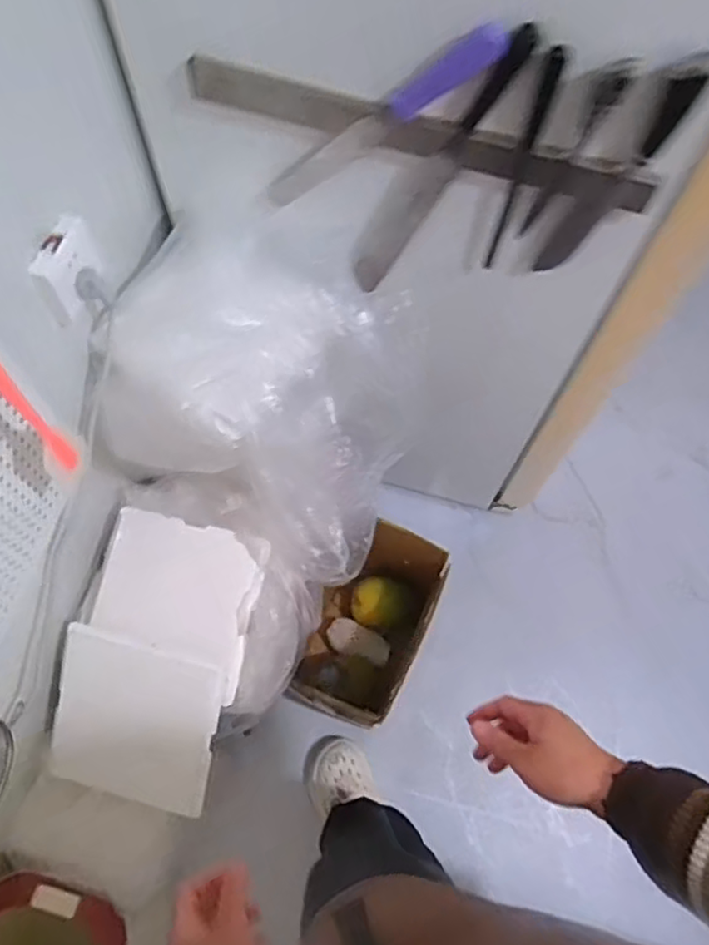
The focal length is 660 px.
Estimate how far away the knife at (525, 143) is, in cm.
67.6
